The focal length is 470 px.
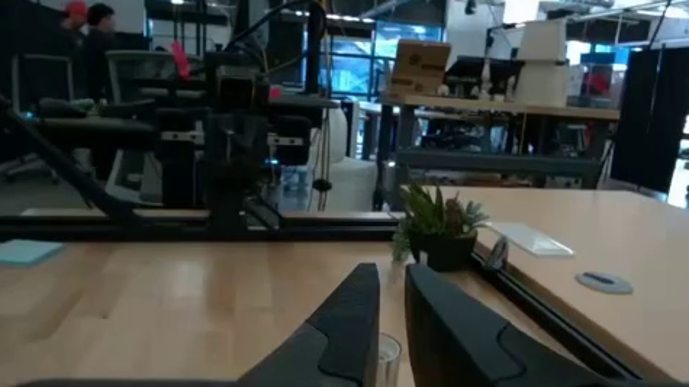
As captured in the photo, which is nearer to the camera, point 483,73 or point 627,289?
point 627,289

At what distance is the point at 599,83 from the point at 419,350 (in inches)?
257.91

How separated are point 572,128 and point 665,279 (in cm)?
243.8

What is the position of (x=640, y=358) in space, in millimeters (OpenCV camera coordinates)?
(305, 171, 480)

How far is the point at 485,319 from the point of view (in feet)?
0.252

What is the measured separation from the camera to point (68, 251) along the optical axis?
65.7 cm

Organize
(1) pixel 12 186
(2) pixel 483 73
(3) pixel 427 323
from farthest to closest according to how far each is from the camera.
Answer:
(1) pixel 12 186
(2) pixel 483 73
(3) pixel 427 323

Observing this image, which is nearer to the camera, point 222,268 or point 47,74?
point 222,268

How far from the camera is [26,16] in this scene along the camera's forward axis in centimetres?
386.6

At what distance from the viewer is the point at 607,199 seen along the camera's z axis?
1198 mm

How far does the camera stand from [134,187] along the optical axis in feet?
7.320

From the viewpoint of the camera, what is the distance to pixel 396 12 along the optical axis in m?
5.632

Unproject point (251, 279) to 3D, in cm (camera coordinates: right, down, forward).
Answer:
(-12.1, 11.1, 61.1)

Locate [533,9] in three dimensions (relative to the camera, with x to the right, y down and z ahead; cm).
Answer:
(229.7, -224.3, 574.6)

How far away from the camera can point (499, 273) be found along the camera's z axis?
640 mm

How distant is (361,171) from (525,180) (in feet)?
3.075

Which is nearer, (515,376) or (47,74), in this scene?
(515,376)

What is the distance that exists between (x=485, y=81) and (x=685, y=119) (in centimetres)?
311.5

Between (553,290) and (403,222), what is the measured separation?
223mm

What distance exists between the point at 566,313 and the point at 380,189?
213.2 cm

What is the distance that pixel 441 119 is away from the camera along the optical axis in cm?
382.9

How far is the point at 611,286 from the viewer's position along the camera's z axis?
0.661 meters

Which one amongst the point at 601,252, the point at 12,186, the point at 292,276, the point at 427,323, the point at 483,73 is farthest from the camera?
the point at 12,186
